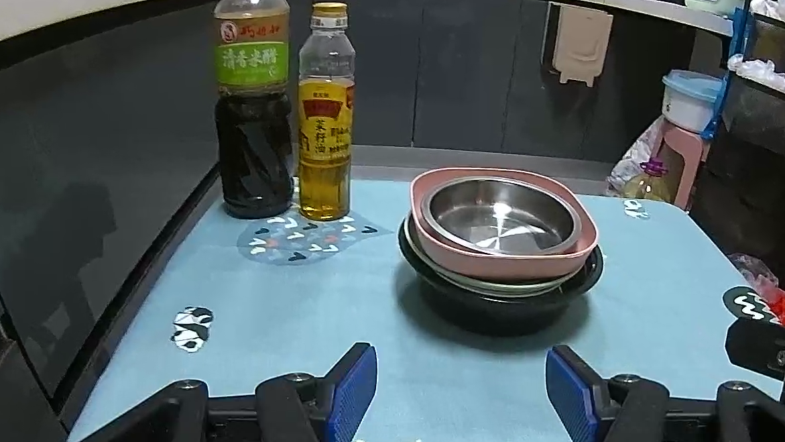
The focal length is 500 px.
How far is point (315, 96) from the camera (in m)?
0.446
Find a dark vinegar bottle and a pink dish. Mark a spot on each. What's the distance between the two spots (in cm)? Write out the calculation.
Dark vinegar bottle: at (251, 14), depth ≈ 39.4 cm
Pink dish: at (497, 268), depth ≈ 34.7 cm
Difference across the image ≈ 30.8 cm
Depth difference = 39.4 − 34.7 = 4.7 cm
Straight-line distance = √(difference across the image² + depth difference²) = √(30.8² + 4.7²) = 31.2 cm
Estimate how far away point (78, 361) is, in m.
0.400
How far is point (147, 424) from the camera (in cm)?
7.7
